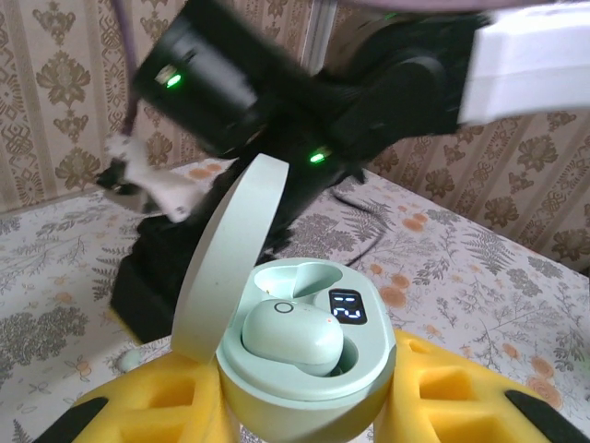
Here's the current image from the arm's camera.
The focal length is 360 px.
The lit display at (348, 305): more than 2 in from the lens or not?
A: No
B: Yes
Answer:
B
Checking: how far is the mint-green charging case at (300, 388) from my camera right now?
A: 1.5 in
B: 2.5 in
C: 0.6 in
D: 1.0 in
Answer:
B
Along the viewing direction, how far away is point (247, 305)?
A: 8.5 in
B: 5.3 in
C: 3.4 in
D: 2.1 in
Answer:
C
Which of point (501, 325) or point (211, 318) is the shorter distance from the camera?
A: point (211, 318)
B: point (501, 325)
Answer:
A
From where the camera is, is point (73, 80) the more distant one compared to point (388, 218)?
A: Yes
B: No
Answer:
B
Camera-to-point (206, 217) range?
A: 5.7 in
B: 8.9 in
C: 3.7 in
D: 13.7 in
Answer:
B
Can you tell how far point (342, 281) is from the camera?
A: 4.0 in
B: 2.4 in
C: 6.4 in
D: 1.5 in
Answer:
A
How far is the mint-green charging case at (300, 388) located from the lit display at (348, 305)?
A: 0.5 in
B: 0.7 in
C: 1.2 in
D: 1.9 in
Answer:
C
